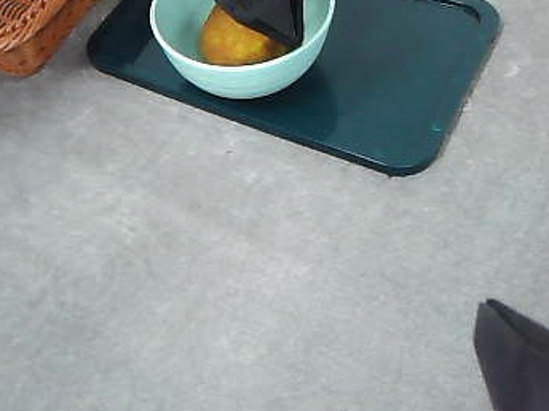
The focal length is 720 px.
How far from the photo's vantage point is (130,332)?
40.2 cm

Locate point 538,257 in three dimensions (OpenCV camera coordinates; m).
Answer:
(0.144, 0.028, 0.414)

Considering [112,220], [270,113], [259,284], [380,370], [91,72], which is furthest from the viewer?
[91,72]

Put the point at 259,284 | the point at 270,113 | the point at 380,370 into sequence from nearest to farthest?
the point at 380,370
the point at 259,284
the point at 270,113

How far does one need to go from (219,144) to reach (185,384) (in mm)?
160

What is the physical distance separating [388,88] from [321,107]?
0.152 ft

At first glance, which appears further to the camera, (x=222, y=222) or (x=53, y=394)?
(x=222, y=222)

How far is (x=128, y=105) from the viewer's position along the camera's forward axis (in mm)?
493

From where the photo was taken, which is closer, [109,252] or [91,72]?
[109,252]

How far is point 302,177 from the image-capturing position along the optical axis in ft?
1.482

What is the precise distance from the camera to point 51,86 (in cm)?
50.7

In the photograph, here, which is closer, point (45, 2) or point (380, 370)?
point (380, 370)

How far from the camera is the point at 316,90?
485 mm

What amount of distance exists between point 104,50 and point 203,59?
94mm

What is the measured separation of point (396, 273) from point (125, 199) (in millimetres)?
171

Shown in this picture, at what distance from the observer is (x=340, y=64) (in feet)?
1.629

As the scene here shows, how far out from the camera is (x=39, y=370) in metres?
0.392

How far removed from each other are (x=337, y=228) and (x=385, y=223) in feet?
0.091

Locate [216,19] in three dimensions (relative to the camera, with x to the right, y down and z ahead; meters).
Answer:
(-0.038, -0.122, 0.462)

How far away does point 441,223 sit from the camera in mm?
429

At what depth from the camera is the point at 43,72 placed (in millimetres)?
516

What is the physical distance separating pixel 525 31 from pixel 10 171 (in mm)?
364

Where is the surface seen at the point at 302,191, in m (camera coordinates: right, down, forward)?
(0.017, -0.008, 0.446)
